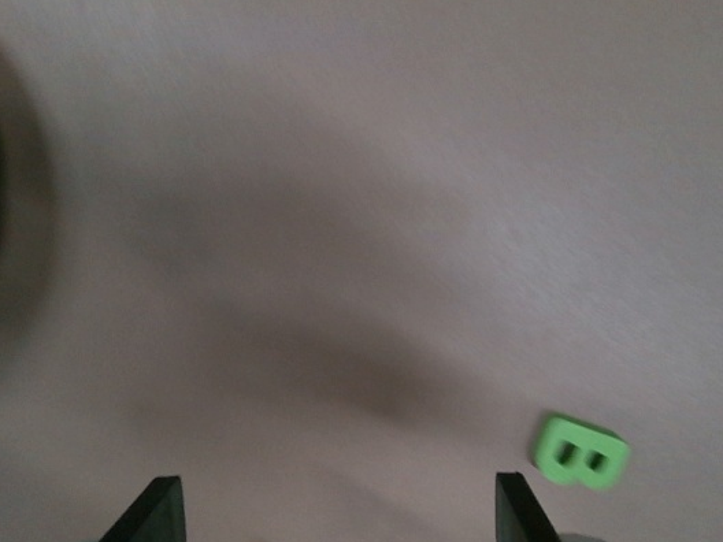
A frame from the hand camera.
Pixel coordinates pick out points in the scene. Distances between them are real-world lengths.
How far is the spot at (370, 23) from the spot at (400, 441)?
0.157m
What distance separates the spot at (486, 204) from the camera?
0.196m
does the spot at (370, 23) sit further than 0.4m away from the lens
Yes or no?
no
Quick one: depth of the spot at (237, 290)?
0.204m
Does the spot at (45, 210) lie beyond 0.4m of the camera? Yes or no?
no
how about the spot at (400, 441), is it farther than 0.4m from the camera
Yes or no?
no
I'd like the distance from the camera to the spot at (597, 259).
0.195m
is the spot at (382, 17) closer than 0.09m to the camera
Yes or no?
no
